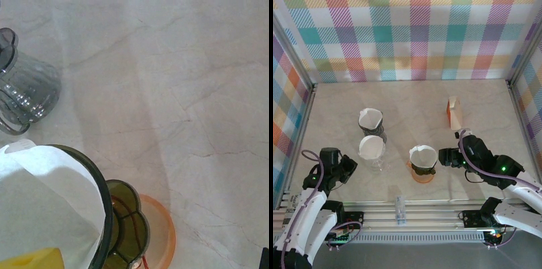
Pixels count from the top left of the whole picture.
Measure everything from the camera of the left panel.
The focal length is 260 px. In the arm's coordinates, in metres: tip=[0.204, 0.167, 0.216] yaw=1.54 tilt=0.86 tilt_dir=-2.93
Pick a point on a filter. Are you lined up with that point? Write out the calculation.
Filter: at (20, 211)
Spot straight below the gripper: (214, 262)
Offset right in the image ≈ -0.121 m
Offset up in the image ≈ 0.034 m
Image right, in the arm's axes = (cos(yaw), sin(yaw)) = (cos(1.54), sin(1.54)) = (0.031, 1.000)
Image up, in the arm's axes = (-sin(yaw), cos(yaw)) = (-1.000, 0.031)
Move = offset right × image right + offset up × image up = -0.121 × (0.031, 1.000) + 0.034 × (-1.000, 0.031) = (-0.038, -0.120) m
Target = tip + move = (0.204, 0.167) + (-0.038, -0.120) = (0.166, 0.047) m
Length of the move = √((-0.038)² + (-0.120)²) = 0.126 m
Lined up (within 0.02 m)? 0.126 ≥ 0.02, so no
